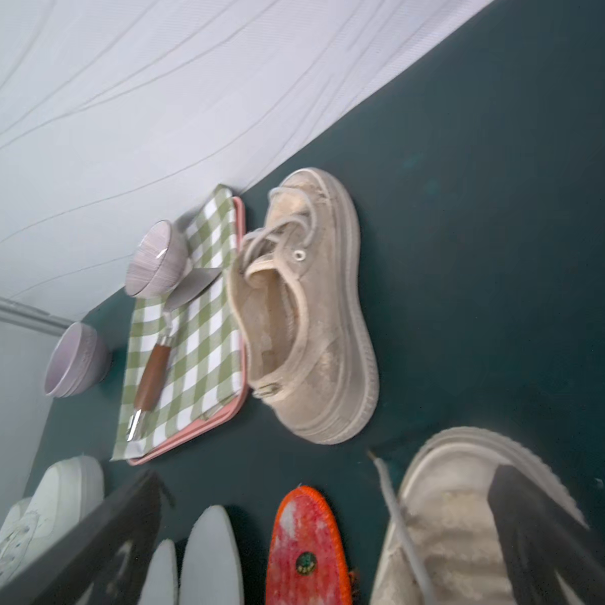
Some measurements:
### Along the camera axes (x right, y down, z forward), how far is the shoe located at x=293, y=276 from the camera in each direction? Give signed values in cm.
(-1.6, -1.4, 23.9)

